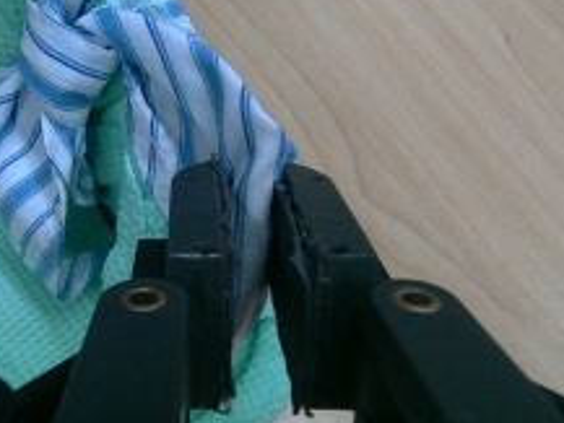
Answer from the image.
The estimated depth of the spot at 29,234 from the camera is 106 millimetres.
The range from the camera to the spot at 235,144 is 92 millimetres.
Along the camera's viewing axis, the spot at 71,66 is 93 millimetres out.
